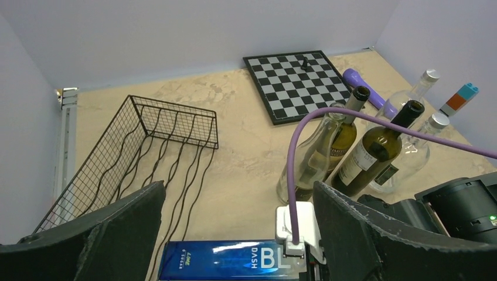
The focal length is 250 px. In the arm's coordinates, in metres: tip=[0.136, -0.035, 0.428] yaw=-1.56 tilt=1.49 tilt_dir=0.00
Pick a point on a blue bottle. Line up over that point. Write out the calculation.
Blue bottle: pixel (228, 260)
Spot straight below the gripper: (226, 272)
Offset right in the image ~ 0.002 m
Offset up in the image ~ 0.017 m
Image right, in the arm's axes = (cos(yaw), sin(yaw)) = (cos(-1.56), sin(-1.56)) = (0.011, -1.000)
Image up, in the arm's axes = (-sin(yaw), cos(yaw)) = (1.000, 0.011)
Move = offset right * image right + offset up * image up = 0.002 * (0.011, -1.000) + 0.017 * (1.000, 0.011) = (0.017, -0.002) m
New position = tip + move = (0.136, -0.035) + (0.017, -0.002) = (0.153, -0.037) m
Distance to move = sqrt(0.017**2 + (-0.002)**2) = 0.017 m
Lined up to begin with (within 0.02 m)? 0.017 < 0.02, so yes
